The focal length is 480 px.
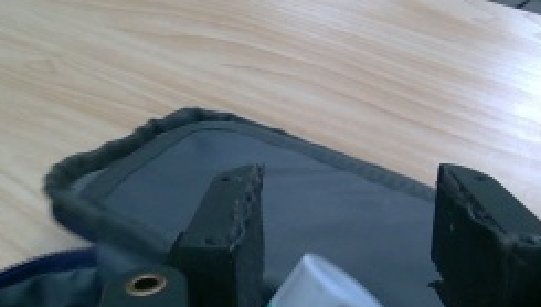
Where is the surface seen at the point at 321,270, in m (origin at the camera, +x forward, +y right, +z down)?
(0.096, 0.010, 0.024)

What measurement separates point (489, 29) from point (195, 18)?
0.616ft

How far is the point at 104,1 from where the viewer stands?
331 millimetres

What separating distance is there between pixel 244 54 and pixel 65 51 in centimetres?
10.5

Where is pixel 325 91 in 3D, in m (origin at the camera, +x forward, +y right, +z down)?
(0.265, 0.031, -0.034)

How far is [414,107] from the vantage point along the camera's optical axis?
256 millimetres

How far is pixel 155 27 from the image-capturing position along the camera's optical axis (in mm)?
310

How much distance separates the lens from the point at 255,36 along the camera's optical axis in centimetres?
30.0

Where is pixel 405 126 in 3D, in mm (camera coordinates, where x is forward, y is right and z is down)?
(246, 70, -14)

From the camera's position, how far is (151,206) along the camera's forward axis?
0.549 ft

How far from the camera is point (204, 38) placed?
0.986 ft

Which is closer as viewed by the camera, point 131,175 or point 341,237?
point 341,237

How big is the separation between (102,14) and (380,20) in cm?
17.9

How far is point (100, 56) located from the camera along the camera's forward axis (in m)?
0.29

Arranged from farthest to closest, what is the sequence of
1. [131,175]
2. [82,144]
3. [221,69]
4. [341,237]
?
[221,69] → [82,144] → [131,175] → [341,237]

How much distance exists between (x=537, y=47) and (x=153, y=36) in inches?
9.33

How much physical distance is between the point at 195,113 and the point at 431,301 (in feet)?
0.47

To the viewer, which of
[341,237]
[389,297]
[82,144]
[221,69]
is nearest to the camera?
[389,297]

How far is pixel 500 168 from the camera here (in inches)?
8.87

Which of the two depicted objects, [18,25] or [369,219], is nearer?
[369,219]

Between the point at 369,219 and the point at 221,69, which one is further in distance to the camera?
the point at 221,69

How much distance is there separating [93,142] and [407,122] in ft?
0.52

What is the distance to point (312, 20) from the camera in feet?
1.02
